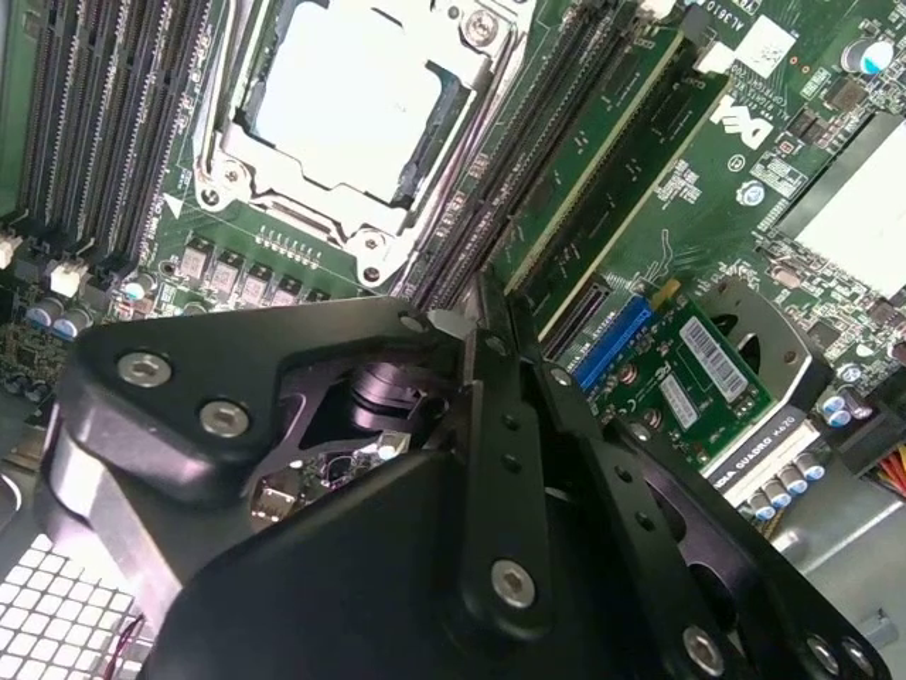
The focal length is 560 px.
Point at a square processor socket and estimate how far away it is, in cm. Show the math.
Pixel: (363, 99)
Edge pixels: (252, 47), (469, 154)
Size in pixels = sqrt((469 - 252)**2 + (154 - 47)**2) = 242 px
Physical size ~ 6.6 cm
Depth = focal length * physical size / size in pixels = 560 * 6.6 / 242 = 15.3 cm
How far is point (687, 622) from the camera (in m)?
0.070
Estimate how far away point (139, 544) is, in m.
0.067
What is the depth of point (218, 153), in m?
0.167
